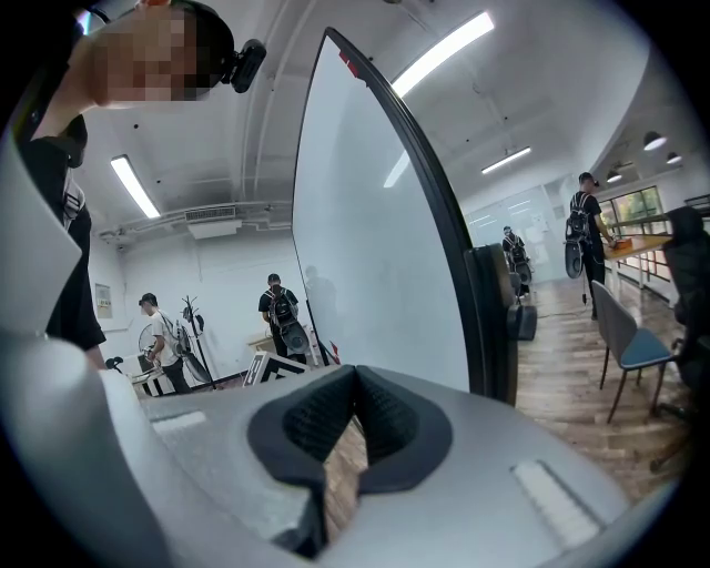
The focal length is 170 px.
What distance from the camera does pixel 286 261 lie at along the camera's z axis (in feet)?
11.93

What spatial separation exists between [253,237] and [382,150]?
4.00 m

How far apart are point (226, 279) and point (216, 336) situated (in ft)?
3.86

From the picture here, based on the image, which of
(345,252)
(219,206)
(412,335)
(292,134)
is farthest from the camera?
(219,206)

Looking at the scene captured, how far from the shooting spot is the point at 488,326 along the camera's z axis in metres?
0.10

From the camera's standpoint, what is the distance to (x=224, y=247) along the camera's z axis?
9.694 feet

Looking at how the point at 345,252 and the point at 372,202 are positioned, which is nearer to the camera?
the point at 372,202

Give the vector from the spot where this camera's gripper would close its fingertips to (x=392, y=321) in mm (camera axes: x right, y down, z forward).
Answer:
(60, 1, 133)

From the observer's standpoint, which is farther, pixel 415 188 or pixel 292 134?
pixel 292 134

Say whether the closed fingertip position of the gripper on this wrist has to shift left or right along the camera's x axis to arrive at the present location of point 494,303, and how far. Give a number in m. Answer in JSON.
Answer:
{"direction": "right", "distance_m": 0.102}

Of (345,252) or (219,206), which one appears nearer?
(345,252)

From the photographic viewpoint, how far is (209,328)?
2.59m

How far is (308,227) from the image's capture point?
0.63 m

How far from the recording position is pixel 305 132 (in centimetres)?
40.4

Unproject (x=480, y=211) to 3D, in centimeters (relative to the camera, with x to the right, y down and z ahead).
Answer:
(293.4, -171.7, 319.5)

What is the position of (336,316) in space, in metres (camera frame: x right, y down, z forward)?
(-0.064, 0.108, 0.546)

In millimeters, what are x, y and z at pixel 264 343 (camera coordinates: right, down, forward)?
(-1733, 1121, 2842)

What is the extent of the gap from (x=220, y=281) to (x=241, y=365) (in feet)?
5.78

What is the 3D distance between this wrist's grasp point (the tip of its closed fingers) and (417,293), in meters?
0.11

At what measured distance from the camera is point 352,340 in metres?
0.45

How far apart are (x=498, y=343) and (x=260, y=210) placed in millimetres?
3858

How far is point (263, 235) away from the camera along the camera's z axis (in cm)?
342.2

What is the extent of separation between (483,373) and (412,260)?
0.417ft

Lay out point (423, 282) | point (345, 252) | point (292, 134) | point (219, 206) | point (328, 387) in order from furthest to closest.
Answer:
point (219, 206)
point (292, 134)
point (345, 252)
point (423, 282)
point (328, 387)

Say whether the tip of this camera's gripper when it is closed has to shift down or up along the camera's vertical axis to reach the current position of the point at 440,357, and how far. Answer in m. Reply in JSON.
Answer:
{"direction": "down", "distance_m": 0.027}

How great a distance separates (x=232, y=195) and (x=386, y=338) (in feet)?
12.30

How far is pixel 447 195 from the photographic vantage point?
11.6 centimetres
